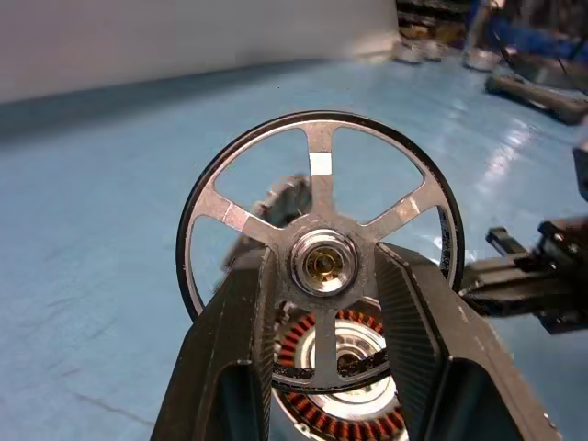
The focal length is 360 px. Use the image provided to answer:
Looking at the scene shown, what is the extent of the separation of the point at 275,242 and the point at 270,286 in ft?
0.07

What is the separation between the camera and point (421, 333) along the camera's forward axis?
6.7 centimetres

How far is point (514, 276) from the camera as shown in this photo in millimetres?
201

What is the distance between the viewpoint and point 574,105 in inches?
26.28

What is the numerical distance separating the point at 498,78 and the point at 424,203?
875mm

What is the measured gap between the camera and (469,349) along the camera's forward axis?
0.06 m

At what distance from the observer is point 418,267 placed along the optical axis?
7.9cm

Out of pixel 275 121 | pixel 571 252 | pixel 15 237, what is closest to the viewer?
pixel 275 121

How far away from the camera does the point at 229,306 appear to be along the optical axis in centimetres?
7.1

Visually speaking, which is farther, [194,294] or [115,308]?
[115,308]

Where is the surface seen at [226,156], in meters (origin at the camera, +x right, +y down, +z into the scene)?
(-0.018, -0.019, 0.100)

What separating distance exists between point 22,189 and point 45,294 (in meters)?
0.15

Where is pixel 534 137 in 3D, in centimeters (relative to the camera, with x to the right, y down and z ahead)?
(42.2, -15.2, 61.4)

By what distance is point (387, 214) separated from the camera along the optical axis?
0.335 ft

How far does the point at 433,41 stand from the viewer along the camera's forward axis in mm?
1025

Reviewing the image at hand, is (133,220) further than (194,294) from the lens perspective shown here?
Yes

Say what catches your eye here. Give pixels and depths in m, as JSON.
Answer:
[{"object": "rotor", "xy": [322, 156], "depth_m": 0.101}]

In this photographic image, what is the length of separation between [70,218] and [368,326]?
0.27 metres
